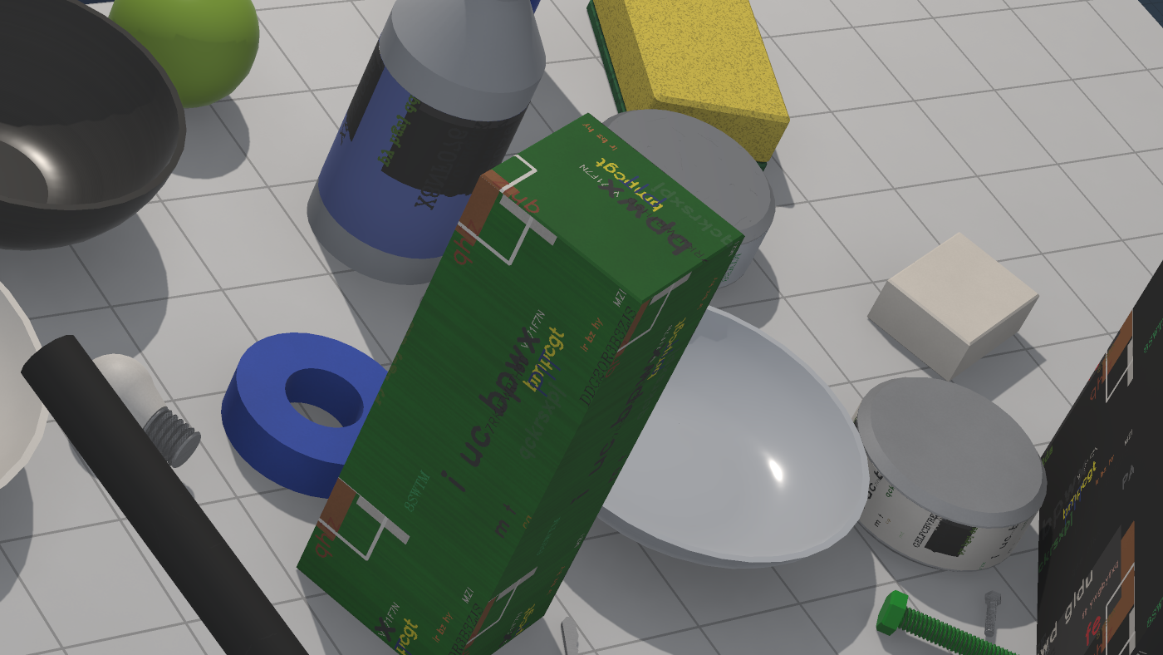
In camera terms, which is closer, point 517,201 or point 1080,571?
point 517,201

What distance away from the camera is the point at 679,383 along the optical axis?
5.557 ft

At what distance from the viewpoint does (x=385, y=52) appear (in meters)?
1.637

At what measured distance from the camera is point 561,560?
1538 millimetres

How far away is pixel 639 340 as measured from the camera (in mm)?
1427

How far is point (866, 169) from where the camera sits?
187.1 centimetres

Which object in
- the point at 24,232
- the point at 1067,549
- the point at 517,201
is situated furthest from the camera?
the point at 1067,549

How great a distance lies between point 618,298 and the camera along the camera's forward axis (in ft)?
4.610

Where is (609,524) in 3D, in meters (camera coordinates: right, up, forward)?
(0.011, -0.076, 1.595)

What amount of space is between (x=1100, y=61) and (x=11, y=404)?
27.44 inches

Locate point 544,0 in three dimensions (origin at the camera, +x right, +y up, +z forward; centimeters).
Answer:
(-1.7, 14.9, 187.4)

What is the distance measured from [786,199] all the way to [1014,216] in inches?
4.78

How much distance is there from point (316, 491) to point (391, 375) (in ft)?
0.362

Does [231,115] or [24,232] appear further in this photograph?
[231,115]

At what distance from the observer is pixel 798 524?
5.411ft

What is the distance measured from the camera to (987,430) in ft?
5.584

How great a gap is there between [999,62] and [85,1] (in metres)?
0.466

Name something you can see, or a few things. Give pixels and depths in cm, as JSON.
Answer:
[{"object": "bolt", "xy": [992, 605], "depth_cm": 167.0}]
